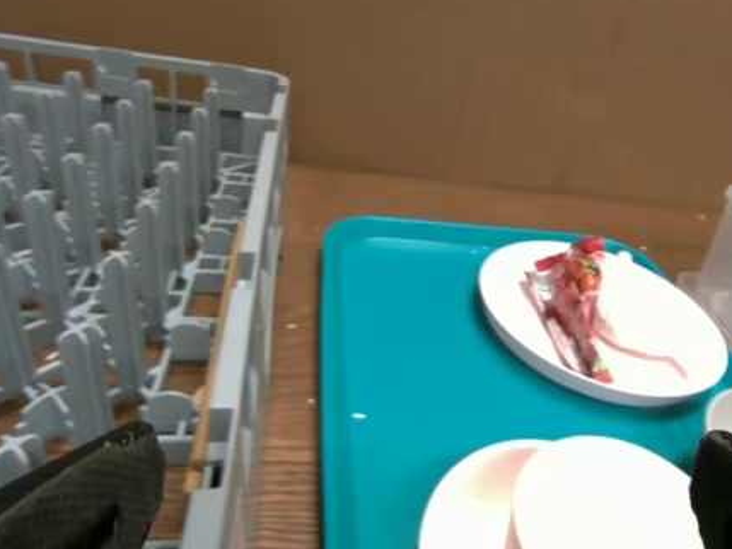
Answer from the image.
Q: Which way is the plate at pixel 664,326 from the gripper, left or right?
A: Right.
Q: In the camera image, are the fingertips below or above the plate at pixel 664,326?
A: Below.
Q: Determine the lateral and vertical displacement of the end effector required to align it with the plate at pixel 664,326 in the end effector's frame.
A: Right by 18.4 centimeters, then down by 16.8 centimeters.
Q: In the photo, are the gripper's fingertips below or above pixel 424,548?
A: Above.
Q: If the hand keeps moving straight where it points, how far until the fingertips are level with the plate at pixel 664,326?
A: About 29.6 centimeters.
